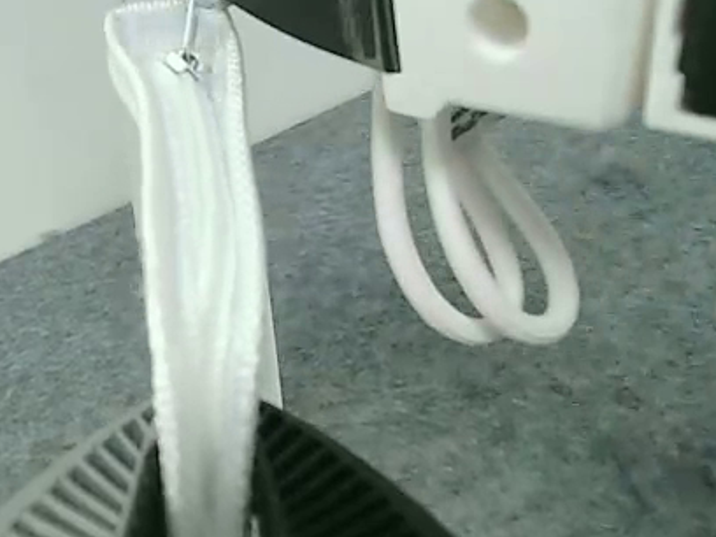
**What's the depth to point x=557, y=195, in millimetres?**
About 359 mm.

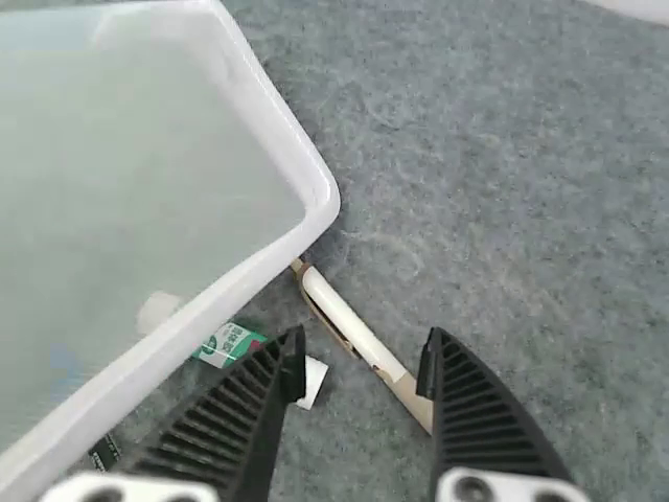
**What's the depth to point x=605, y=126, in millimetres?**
About 272 mm.

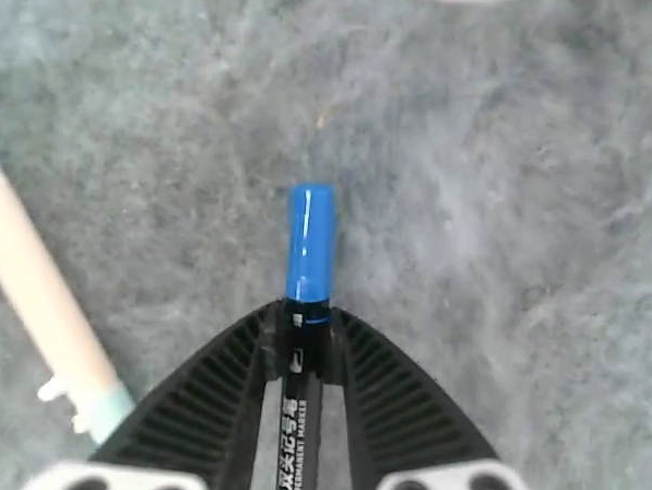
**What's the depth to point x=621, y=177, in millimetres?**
About 130 mm.

